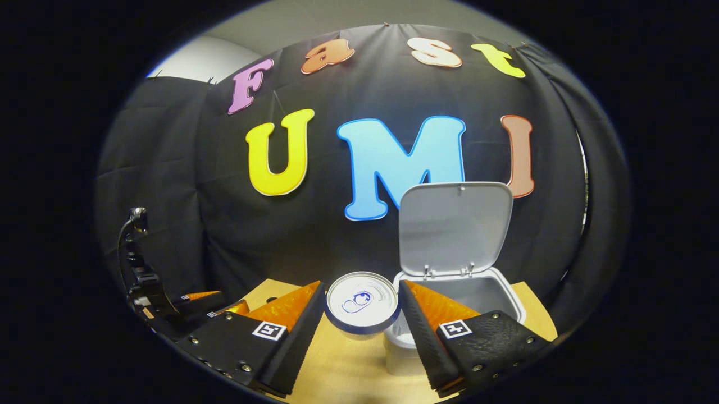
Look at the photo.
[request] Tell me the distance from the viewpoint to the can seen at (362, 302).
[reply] About 0.120 m
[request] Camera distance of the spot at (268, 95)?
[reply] About 0.502 m
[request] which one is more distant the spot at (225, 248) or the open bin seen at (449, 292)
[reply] The spot at (225, 248)
